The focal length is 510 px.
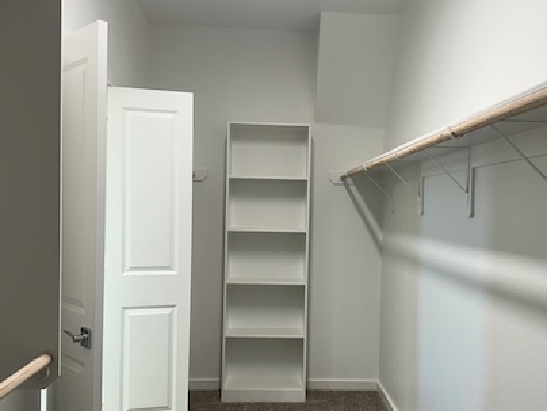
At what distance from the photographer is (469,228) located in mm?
2102

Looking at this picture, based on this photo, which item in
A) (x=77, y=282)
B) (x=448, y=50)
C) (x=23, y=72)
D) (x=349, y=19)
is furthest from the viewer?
(x=349, y=19)

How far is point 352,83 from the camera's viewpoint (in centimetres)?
372

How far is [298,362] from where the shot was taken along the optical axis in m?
3.86

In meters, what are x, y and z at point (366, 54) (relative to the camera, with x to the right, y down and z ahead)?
(0.67, -1.07, 3.62)

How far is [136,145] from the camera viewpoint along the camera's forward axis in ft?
9.33

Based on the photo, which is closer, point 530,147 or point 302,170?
point 530,147

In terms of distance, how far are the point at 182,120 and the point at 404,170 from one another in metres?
1.38

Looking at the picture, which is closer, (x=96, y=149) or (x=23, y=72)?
(x=23, y=72)

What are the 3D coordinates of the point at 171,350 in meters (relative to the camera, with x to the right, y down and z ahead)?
(-0.57, 0.82, 2.87)

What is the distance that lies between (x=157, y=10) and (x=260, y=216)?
63.6 inches

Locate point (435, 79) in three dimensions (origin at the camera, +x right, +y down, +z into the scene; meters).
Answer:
(0.87, -0.68, 2.70)

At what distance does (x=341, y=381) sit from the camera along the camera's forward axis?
12.7 feet

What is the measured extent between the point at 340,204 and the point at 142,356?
1846 mm

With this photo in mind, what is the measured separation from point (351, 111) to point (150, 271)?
1.94 meters

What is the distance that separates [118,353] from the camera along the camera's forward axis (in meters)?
2.79

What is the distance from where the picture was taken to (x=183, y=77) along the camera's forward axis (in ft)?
12.8

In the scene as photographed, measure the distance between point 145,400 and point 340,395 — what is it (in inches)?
60.8

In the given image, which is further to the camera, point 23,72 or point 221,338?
point 221,338

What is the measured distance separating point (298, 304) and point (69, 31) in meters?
2.47

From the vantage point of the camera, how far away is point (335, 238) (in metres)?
3.90

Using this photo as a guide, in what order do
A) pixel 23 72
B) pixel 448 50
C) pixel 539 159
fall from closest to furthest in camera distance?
pixel 23 72 < pixel 539 159 < pixel 448 50

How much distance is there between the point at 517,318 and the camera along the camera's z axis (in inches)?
65.9
